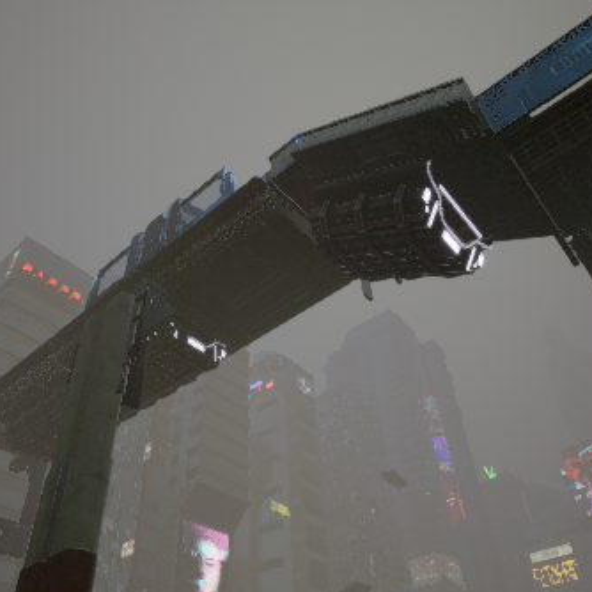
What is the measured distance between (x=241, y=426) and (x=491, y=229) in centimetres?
6581

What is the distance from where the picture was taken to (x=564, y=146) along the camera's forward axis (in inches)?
510

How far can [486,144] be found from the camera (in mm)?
13822

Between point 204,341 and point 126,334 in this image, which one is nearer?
point 126,334

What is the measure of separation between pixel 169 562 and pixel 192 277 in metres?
52.5

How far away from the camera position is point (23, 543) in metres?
27.6

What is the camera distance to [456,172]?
15.1 meters

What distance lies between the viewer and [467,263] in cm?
1580

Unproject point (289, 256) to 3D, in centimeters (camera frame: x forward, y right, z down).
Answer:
(1966, -25, -132)

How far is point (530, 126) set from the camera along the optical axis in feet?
41.2

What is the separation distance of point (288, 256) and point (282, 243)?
60 centimetres

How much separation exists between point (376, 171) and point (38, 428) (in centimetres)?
1876

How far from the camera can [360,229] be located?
15.9m

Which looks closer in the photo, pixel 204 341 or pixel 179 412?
pixel 204 341

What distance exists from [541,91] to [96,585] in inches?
2329

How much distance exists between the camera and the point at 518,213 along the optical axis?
15.6 metres

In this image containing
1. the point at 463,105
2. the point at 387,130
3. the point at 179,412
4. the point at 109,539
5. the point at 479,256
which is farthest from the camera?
the point at 179,412

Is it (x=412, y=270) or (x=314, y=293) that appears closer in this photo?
(x=412, y=270)

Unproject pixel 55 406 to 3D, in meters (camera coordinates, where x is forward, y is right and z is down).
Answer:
(23.83, -10.37, 4.82)

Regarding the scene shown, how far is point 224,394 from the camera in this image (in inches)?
3071

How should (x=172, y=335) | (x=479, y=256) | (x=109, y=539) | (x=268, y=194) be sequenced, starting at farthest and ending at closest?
(x=109, y=539)
(x=172, y=335)
(x=268, y=194)
(x=479, y=256)

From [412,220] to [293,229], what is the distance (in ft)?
16.9

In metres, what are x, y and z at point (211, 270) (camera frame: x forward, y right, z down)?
(19.93, -3.00, -0.85)
